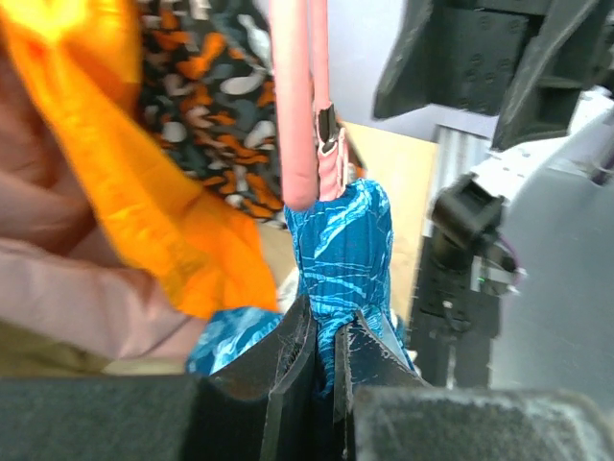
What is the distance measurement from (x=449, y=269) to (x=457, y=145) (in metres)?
0.289

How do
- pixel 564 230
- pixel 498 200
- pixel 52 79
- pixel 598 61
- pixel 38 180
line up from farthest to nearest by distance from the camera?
pixel 564 230, pixel 498 200, pixel 38 180, pixel 52 79, pixel 598 61

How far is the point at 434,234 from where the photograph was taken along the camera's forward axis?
0.590m

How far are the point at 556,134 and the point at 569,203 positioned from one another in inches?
23.17

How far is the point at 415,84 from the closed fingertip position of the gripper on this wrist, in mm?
115

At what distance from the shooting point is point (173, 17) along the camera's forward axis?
0.428 m

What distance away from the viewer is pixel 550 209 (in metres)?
0.657

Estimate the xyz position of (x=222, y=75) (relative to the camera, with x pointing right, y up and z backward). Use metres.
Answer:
(-0.079, 0.147, -0.403)

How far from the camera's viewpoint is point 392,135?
0.769 meters

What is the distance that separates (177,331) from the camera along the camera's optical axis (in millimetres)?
492

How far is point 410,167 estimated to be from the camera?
717 mm

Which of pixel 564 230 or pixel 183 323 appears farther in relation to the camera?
pixel 564 230

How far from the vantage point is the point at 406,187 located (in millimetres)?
689

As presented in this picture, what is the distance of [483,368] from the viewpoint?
0.495m

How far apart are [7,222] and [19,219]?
0.045ft

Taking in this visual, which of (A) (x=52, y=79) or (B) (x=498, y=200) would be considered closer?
(A) (x=52, y=79)

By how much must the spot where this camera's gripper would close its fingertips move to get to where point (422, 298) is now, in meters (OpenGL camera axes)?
(0.152, -0.067, -0.408)

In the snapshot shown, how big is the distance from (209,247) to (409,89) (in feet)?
1.402

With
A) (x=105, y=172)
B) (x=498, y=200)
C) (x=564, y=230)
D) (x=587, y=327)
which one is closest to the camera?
(x=105, y=172)

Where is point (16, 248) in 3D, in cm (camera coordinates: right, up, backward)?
(-19.2, -1.2, -29.4)

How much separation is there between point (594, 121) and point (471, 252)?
8.39 inches

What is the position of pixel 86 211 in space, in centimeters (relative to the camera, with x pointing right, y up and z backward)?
(-21.2, 1.8, -42.3)

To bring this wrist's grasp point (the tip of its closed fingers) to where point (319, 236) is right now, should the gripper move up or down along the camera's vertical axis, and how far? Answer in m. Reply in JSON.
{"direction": "up", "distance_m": 0.025}

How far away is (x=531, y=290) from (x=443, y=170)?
25.7 centimetres

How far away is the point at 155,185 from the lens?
41.3cm

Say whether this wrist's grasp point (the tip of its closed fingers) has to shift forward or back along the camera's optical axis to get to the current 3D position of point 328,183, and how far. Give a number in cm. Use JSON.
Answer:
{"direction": "back", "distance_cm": 3.2}
